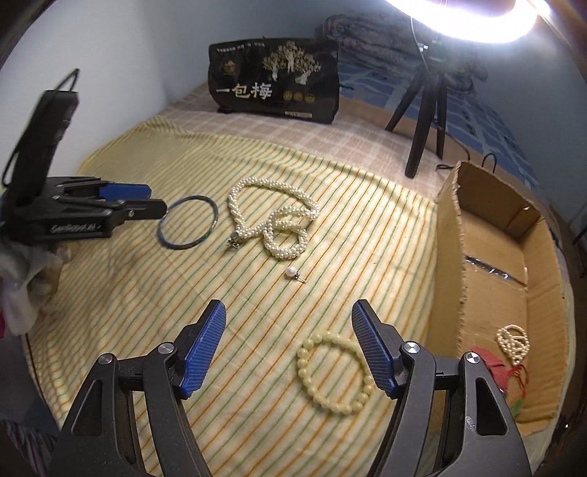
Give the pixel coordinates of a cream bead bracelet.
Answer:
(336, 372)

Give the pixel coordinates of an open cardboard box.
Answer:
[449,257]

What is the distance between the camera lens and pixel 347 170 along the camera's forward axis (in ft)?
0.82

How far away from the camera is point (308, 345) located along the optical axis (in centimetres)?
15.2

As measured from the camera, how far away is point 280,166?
0.853 ft

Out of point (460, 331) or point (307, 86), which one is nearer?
point (460, 331)

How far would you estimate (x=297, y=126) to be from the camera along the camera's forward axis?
0.33 meters

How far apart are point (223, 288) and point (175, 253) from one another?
65mm

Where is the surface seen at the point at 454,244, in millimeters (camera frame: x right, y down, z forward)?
(127, 0, 140)

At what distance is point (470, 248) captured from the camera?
0.613ft

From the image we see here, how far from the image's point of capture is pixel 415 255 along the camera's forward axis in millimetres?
192

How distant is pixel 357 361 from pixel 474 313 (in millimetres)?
126

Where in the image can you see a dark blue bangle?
[188, 223]

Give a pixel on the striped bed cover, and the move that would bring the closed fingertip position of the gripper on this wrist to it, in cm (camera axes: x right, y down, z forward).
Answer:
(147, 294), offset (-13.2, 1.0, 4.7)

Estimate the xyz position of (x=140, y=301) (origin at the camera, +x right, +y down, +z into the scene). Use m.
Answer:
(-0.138, 0.053, 0.172)

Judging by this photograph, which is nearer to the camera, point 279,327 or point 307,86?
point 279,327

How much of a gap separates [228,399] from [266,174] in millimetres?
230

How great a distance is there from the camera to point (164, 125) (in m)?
0.35

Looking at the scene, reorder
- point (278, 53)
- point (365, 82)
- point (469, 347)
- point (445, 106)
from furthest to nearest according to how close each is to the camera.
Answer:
1. point (365, 82)
2. point (278, 53)
3. point (445, 106)
4. point (469, 347)

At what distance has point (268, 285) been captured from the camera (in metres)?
0.18

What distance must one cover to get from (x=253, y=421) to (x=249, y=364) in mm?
44

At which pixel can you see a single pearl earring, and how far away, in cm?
[292,272], 18.3 cm

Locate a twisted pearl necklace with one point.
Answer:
[273, 217]
